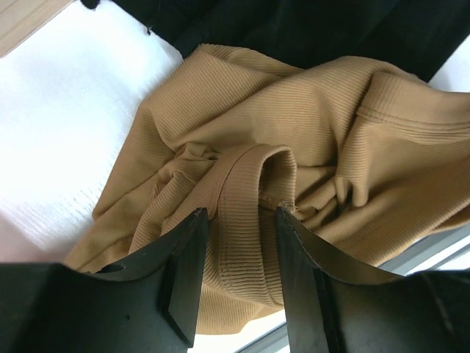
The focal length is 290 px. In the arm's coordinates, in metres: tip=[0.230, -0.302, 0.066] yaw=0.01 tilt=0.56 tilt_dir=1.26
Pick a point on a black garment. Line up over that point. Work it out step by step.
Black garment: at (413, 34)
Where the gripper would land: (240, 213)
Offset right in the picture ≈ 0.114 m
Offset up in the picture ≈ 0.090 m
Picture right, in the arm's axes = (cos(yaw), sin(yaw)) = (cos(0.01), sin(0.01)) = (1.000, 0.010)
Picture up, in the arm's axes = (-sin(yaw), cos(yaw)) = (-0.010, 1.000)
Move = offset right × picture right + offset up × picture up = 0.114 × (1.000, 0.010) + 0.090 × (-0.010, 1.000) = (0.113, 0.091) m
Goal = tip + move = (0.230, -0.302) + (0.113, 0.091) = (0.343, -0.211) m
Length of the move = √(0.113² + 0.091²) = 0.145 m
Lined up to begin with (within 0.02 m)? 0.145 ≥ 0.02, so no
